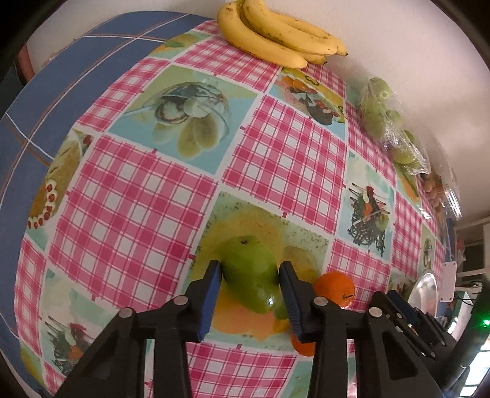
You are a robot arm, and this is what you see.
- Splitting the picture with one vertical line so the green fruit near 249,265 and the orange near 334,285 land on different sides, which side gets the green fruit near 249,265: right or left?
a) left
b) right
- a)
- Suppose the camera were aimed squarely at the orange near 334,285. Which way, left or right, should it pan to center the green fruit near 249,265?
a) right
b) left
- b)
